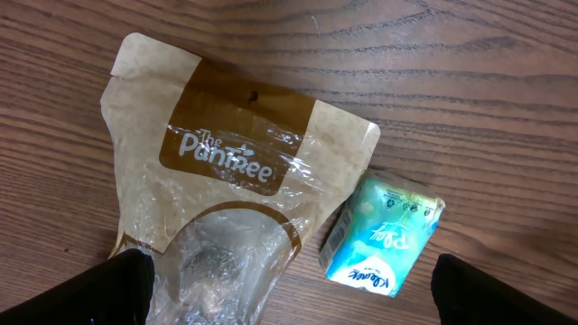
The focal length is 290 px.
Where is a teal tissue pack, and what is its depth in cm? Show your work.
Position in the image: (386, 225)
Edge pixels: (354, 286), (408, 181)
Span in the image = sqrt((408 - 354)^2 + (286 - 181)^2) = 118 px
Real span: about 7.7 cm
Distance from the camera = focal length * real span / span in the image = 290 * 7.7 / 118 = 18.9 cm
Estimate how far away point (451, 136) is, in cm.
18.5
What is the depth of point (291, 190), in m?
0.177
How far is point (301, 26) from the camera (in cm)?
16.5
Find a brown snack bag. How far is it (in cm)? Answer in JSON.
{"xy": [241, 154], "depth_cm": 16.6}
